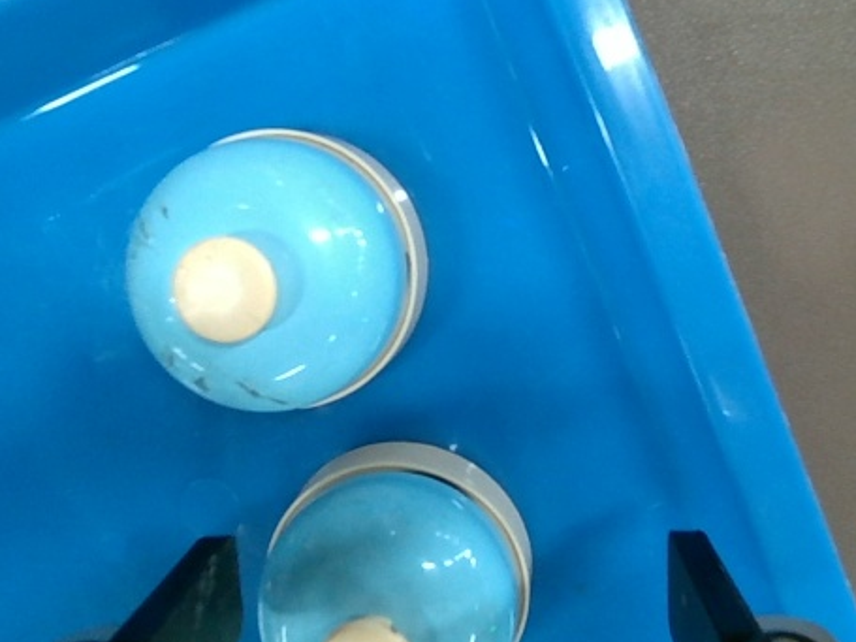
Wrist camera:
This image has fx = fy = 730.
Compute the depth of the light-blue bell at (x=277, y=251) in camera coordinates.
Options: 34 mm | 140 mm | 68 mm

140 mm

What's the grasp width for the light-blue bell at (x=277, y=251)?
Options: 131 mm | 62 mm

62 mm

